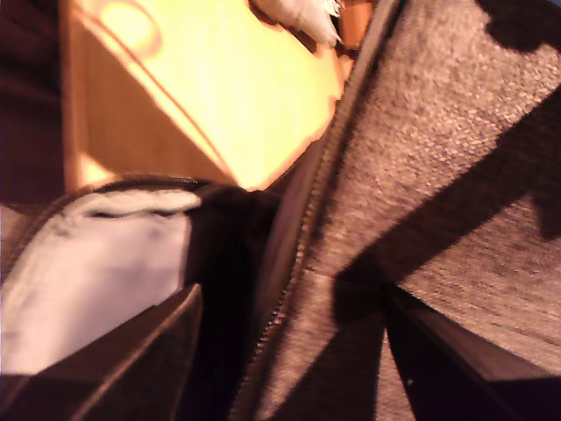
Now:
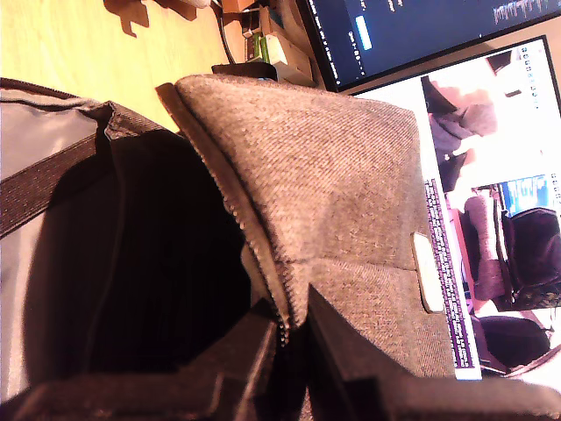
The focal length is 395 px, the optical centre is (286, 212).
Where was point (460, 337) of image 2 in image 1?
out of view
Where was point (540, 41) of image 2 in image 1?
out of view
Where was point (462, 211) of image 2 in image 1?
out of view
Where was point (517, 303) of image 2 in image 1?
out of view
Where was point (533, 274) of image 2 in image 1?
out of view
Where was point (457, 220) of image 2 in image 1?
out of view
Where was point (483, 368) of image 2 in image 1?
out of view
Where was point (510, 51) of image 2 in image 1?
out of view
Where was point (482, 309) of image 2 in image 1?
out of view
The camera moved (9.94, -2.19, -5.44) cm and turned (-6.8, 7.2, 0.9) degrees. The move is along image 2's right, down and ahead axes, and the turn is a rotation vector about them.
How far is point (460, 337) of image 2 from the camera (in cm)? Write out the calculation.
Match in image 1: out of view, so can't triangulate
Depth ≈ 56.6 cm
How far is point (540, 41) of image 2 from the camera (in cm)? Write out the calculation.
Match in image 1: out of view, so can't triangulate
Depth ≈ 52.7 cm
